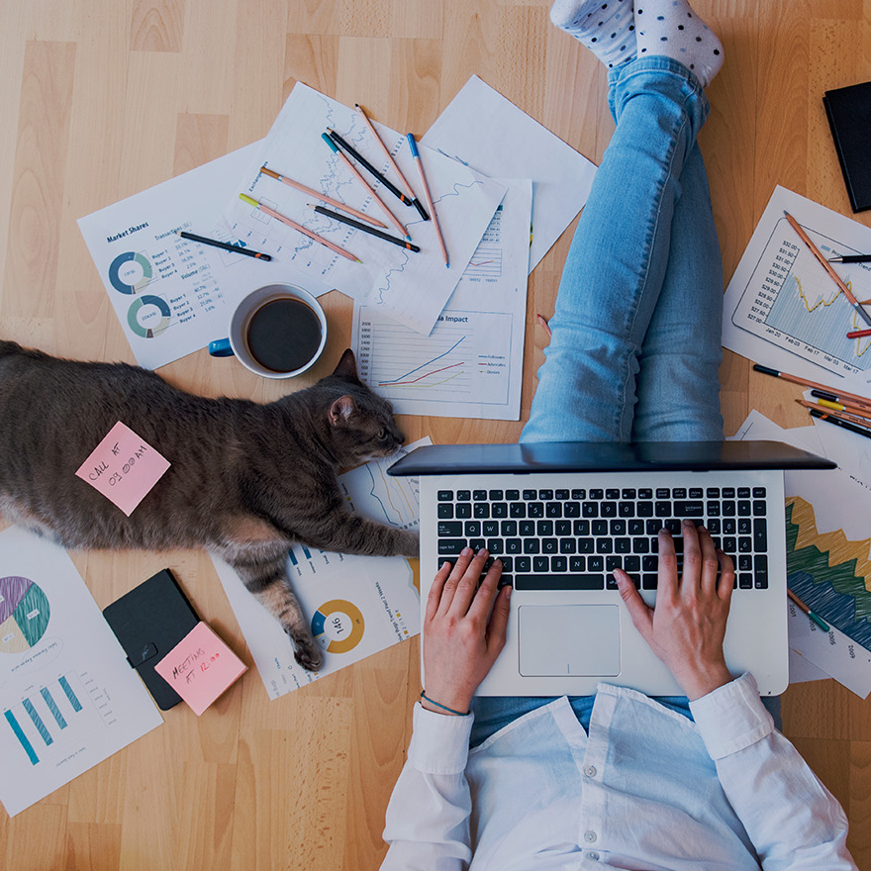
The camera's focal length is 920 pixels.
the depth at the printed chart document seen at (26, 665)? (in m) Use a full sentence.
The distance between the lens and the printed chart document seen at (26, 665) is 1.094m.
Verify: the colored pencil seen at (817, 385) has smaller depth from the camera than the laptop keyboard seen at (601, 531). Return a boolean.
false
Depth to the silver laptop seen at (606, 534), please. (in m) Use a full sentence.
The estimated depth of the silver laptop seen at (606, 534) from the camera is 0.919m.
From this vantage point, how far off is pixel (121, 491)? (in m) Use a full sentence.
Relative to the camera, pixel (121, 491) sits at a depth of 1.059m.
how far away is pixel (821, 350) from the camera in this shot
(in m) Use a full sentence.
From where the picture was taken, pixel (821, 350) is about 1.117m away.
